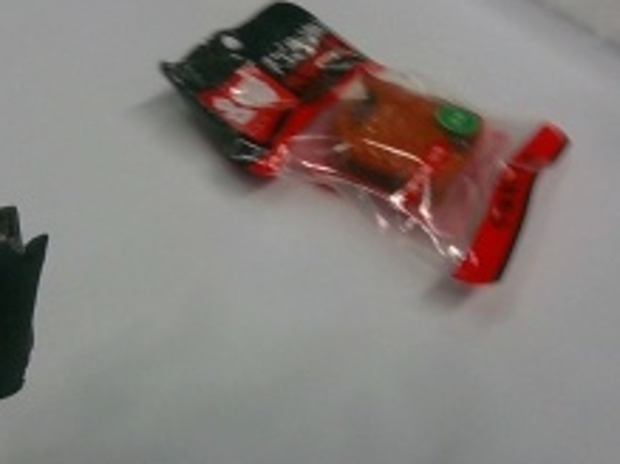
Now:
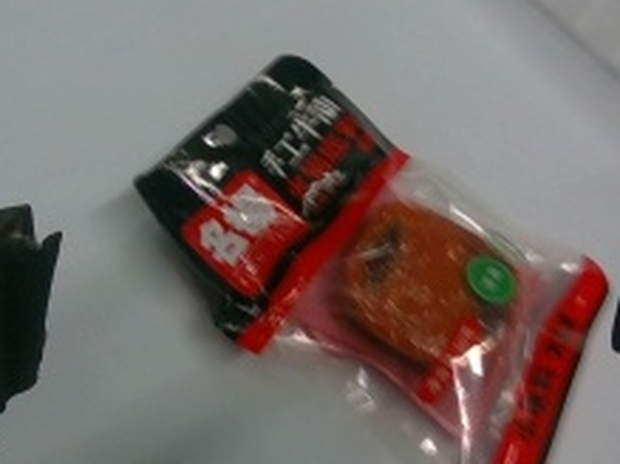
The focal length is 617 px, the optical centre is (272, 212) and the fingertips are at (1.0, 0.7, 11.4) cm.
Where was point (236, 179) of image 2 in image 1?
[241, 72]
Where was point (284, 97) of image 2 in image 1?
[278, 25]
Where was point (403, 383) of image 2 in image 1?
[387, 196]
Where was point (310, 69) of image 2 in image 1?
[297, 9]
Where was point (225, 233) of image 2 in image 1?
[234, 105]
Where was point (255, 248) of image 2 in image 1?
[260, 114]
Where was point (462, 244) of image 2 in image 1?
[433, 102]
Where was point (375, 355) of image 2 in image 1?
[362, 180]
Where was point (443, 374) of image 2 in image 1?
[420, 182]
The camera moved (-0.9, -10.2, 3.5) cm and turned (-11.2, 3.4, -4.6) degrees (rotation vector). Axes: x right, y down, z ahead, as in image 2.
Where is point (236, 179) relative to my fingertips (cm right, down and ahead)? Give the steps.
In image 1: (241, 72)
Lens distortion: small
Corrected for the turn = (241, 72) rotated by (11.2, -3.4, 4.6) degrees = (218, -67)
Parallax in y = -67 - 179 = -246 px
Pixels from centre = -67 - 212 = -279 px
Depth = (focal length * move down - pixels from centre * move ahead) / parallax = (617 * (-10.2) - (-279) * 3.5) / (-246) = (-6293.4 - (-976.5)) / (-246) = -5316.9 / (-246) = 21.6 cm
Right of the camera = (x - centre x) * depth / focal length = (236 - 272) * 21.6 / 617 = -1.3 cm
Down from the camera = (y - centre y) * depth / focal length = (179 - 212) * 21.6 / 617 = -1.2 cm
From the fingertips = (right, down, depth) - fingertips = (-1.3, -1.2, 21.6) - (1.0, 0.7, 11.4) = (-2.3, -1.9, 10.2) cm
Is that point where the fingertips would close? no
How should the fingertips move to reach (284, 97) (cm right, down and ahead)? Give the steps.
In image 1: (278, 25)
Lens distortion: small
Corrected for the turn = (278, 25) rotated by (11.2, -3.4, 4.6) degrees = (262, -117)
Parallax in y = -117 - 97 = -214 px
Pixels from centre = -117 - 212 = -329 px
Depth = (focal length * move down - pixels from centre * move ahead) / parallax = (617 * (-10.2) - (-329) * 3.5) / (-214) = (-6293.4 - (-1151.5)) / (-214) = -5141.9 / (-214) = 24.0 cm
Right of the camera = (x - centre x) * depth / focal length = (284 - 272) * 24.0 / 617 = 0.5 cm
Down from the camera = (y - centre y) * depth / focal length = (97 - 212) * 24.0 / 617 = -4.5 cm
From the fingertips = (right, down, depth) - fingertips = (0.5, -4.5, 24.0) - (1.0, 0.7, 11.4) = (-0.5, -5.2, 12.6) cm
Is that point where the fingertips would close? no
